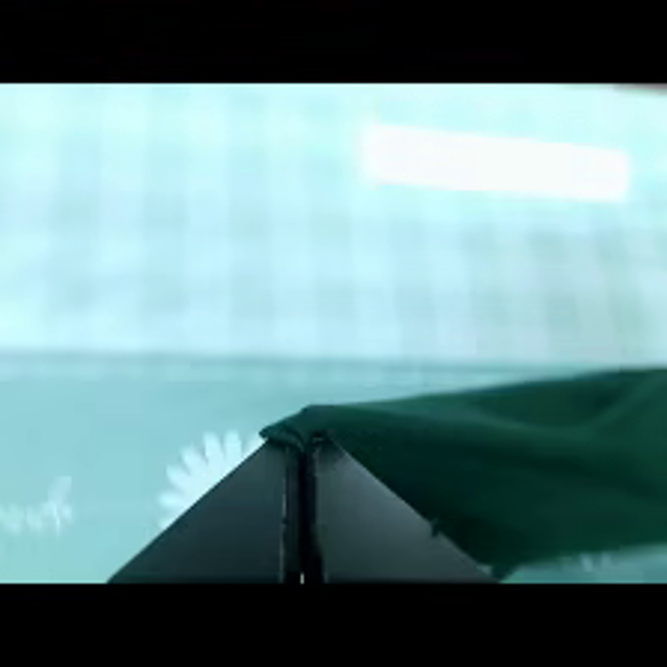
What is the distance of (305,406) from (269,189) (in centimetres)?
22.3

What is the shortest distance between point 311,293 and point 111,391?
0.645 feet

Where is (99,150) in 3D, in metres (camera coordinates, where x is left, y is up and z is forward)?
(0.194, 0.179, 0.657)

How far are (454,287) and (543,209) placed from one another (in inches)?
6.00

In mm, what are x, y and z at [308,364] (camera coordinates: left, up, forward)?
(2, -17, 620)

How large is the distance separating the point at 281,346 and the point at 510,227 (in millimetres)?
284

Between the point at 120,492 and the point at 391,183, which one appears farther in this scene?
the point at 391,183

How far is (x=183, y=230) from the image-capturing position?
64.6 cm

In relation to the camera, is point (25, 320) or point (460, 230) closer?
point (25, 320)

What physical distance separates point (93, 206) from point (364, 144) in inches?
11.07

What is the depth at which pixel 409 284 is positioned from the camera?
679mm

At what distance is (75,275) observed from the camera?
60.4 centimetres

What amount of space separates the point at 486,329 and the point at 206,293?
265mm

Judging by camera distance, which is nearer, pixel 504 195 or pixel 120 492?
pixel 120 492

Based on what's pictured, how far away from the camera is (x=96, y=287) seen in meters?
0.604

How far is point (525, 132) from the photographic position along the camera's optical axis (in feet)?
2.593

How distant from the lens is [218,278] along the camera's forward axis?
24.98 inches

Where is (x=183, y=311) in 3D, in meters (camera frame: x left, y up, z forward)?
(0.110, 0.029, 0.613)

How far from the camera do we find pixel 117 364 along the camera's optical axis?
1.906 feet

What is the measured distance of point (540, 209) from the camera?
0.753 meters

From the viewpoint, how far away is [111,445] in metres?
0.553
